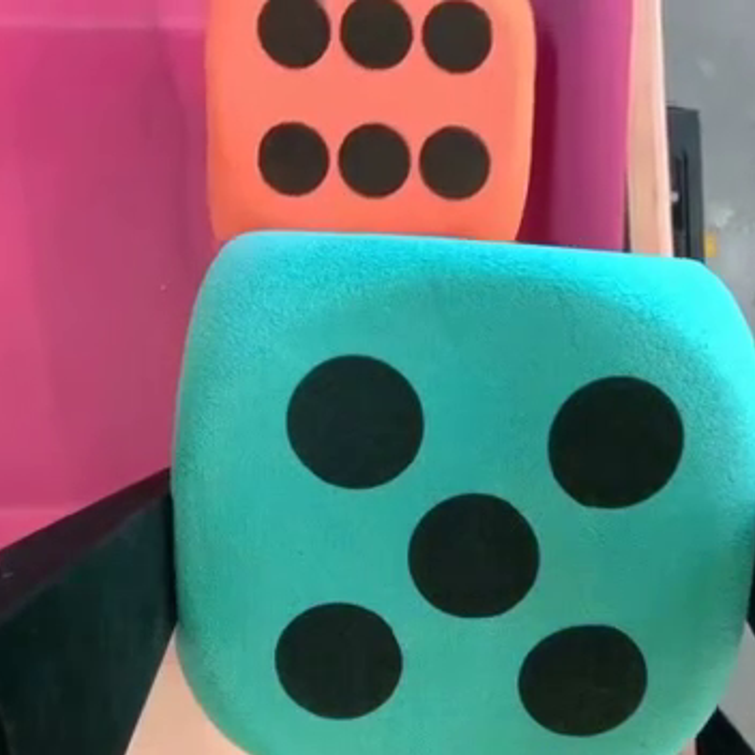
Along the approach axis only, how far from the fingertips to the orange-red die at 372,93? ~7.9cm
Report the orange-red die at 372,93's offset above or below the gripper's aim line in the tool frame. 6.2cm up
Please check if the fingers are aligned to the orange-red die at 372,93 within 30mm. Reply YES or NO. NO
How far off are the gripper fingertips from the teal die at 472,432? ~2.5cm
